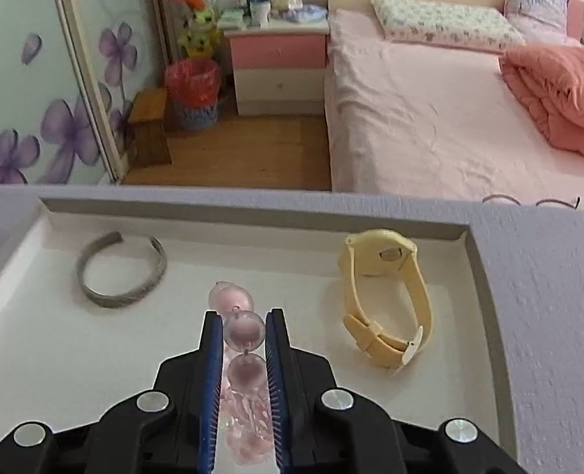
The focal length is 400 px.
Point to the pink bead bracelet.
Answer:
[244,327]

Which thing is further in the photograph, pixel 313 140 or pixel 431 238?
pixel 313 140

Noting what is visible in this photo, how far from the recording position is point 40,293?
24.9 cm

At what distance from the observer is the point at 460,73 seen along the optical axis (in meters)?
1.26

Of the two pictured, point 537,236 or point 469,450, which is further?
point 537,236

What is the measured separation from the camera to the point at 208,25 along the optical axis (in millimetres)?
1710

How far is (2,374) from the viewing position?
0.20 metres

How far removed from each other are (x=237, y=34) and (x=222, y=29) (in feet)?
0.23

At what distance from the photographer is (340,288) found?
25.5 cm

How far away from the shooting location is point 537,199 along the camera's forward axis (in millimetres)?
792

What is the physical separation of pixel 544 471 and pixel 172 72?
1941 mm

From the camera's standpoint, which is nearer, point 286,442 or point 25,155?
point 286,442

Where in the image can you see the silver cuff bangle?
[121,278]

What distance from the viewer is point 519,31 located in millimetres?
1473

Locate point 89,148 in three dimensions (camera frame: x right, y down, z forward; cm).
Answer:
(-76.0, -33.7, 136.6)

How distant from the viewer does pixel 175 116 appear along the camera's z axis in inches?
69.92

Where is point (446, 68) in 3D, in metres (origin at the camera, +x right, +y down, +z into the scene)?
(0.572, -0.591, 1.287)

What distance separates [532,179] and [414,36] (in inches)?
35.50

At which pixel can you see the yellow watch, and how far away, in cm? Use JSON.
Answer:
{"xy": [383, 295], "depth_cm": 25.1}

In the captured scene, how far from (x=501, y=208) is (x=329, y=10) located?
5.878 ft
